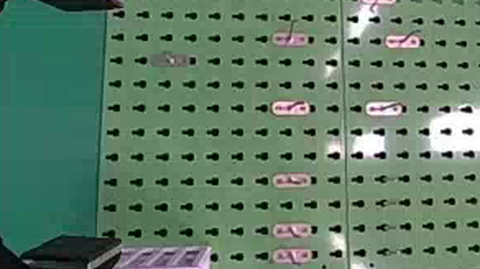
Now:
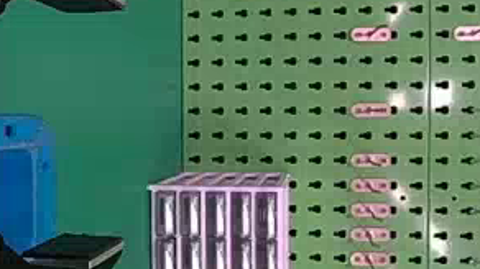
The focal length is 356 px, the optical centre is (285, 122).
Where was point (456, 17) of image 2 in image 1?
[367, 93]
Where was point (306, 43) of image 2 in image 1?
[229, 115]
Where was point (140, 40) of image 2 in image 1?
[49, 116]
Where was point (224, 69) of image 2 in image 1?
[145, 139]
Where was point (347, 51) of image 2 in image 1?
[268, 123]
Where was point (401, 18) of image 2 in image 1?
[318, 93]
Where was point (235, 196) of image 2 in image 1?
out of view
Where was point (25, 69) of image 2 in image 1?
out of view
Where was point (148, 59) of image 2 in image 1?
[58, 135]
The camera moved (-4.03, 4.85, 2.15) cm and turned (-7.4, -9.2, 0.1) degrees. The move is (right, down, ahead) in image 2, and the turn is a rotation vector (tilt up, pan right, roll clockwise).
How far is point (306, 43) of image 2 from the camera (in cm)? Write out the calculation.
Match in image 1: (229, 115)
Lens distortion: small
Without the rotation = (229, 115) rotated by (7.4, 9.2, -0.1) degrees = (286, 69)
Disparity in y = 69 − 43 = 26 px
Pixels from centre = 69 − 122 = -53 px
Depth = (focal length × move down − pixels from centre × move ahead) / disparity = (356 × 4.85 − (-53) × 2.15) / 26 = (1726.6 − (-113.95)) / 26 = 1840.55 / 26 = 70.8 cm
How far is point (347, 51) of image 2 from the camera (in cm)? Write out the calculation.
Match in image 1: (268, 123)
Lens distortion: small
Without the rotation = (268, 123) rotated by (7.4, 9.2, -0.1) degrees = (325, 77)
Disparity in y = 77 − 51 = 26 px
Pixels from centre = 77 − 122 = -45 px
Depth = (focal length × move down − pixels from centre × move ahead) / disparity = (356 × 4.85 − (-45) × 2.15) / 26 = (1726.6 − (-96.75)) / 26 = 1823.35 / 26 = 70.1 cm
